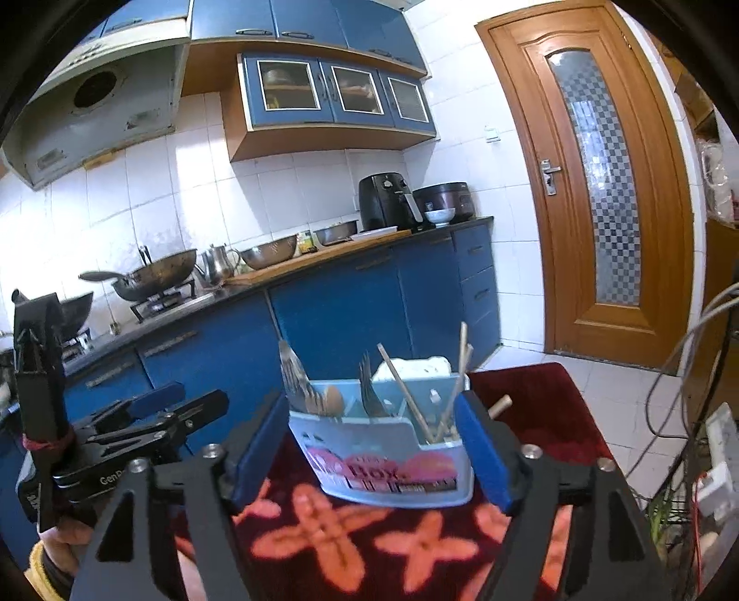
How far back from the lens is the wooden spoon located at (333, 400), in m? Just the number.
0.252
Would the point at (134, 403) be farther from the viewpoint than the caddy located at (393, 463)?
no
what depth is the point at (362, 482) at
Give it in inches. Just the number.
11.0
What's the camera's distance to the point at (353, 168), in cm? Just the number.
142.5
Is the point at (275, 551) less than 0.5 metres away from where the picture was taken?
yes
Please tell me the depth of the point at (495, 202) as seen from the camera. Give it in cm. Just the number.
135.0
